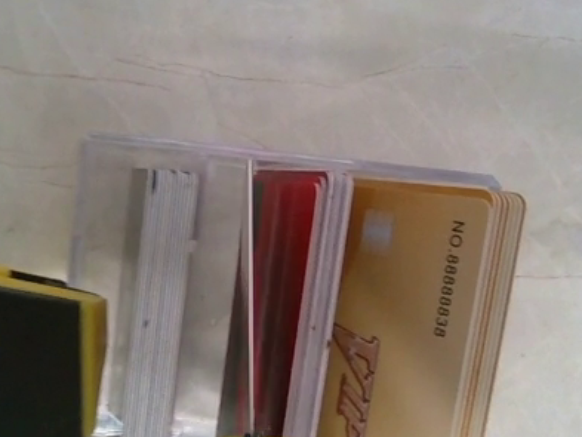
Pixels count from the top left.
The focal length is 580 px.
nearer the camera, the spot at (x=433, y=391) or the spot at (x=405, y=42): spot at (x=433, y=391)
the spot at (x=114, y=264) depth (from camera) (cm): 19.5
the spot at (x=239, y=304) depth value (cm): 19.4
